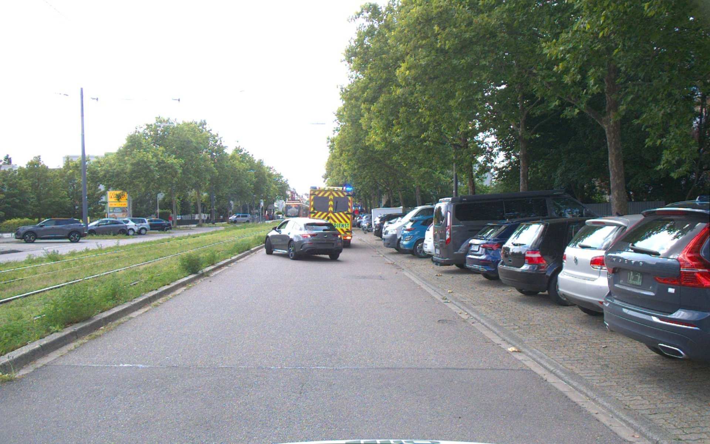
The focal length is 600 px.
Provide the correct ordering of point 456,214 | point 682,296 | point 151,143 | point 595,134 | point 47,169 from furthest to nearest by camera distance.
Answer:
point 151,143, point 47,169, point 595,134, point 456,214, point 682,296

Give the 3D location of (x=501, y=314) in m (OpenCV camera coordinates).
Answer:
(2.23, 1.45, 9.47)

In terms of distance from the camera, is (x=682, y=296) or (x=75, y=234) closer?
(x=682, y=296)

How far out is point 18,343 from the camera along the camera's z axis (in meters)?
6.47

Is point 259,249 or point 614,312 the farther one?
point 259,249

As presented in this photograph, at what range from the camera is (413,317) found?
9.56 meters

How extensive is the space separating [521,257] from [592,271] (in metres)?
2.46

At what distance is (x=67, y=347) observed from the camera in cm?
692

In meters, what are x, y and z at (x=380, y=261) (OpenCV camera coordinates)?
(0.72, 1.47, 21.70)

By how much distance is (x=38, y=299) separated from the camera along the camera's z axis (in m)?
10.9

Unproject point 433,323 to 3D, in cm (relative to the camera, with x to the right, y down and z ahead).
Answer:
(110, 150, 896)

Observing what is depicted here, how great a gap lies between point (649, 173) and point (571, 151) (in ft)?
15.9

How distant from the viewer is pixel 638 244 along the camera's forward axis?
18.8 ft

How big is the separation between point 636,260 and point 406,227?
1751cm

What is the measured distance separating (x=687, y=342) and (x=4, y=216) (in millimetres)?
48469

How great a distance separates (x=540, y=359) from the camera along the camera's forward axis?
21.8 feet

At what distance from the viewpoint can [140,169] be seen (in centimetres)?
5499

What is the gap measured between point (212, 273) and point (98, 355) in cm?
870

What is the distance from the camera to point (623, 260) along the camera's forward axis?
579cm

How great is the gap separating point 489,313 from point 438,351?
2.75m

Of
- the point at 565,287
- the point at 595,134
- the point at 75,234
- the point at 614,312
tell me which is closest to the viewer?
the point at 614,312

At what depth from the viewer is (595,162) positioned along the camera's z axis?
1062 inches

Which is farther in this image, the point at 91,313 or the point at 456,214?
the point at 456,214
